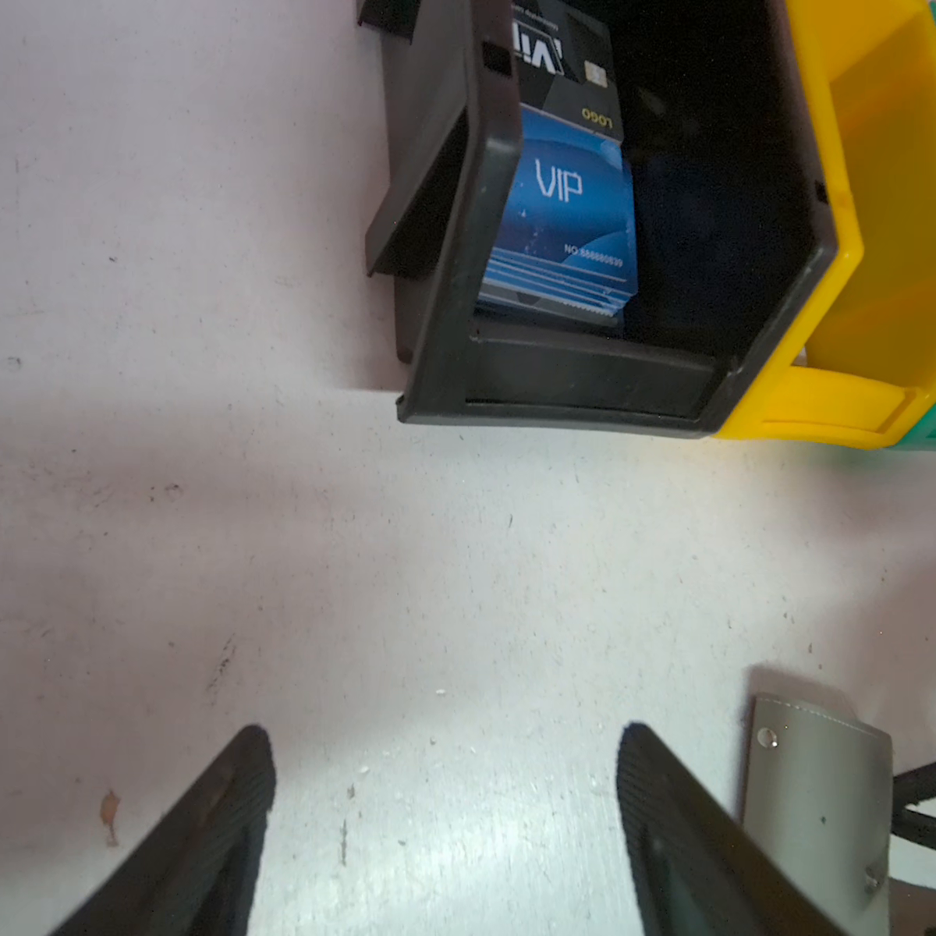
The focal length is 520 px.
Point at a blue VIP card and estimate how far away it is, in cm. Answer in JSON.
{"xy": [561, 267], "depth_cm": 18.8}
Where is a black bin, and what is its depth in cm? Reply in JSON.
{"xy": [717, 147], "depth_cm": 18.7}
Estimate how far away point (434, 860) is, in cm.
14.6
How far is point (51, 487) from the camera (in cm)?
12.4
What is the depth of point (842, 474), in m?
0.273
